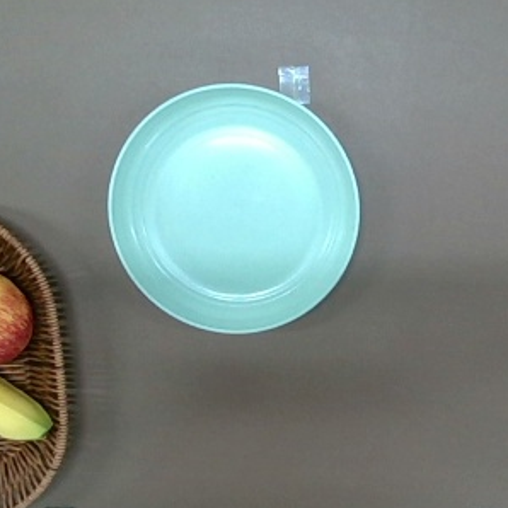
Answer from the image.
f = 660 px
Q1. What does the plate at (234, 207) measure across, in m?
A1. 0.199

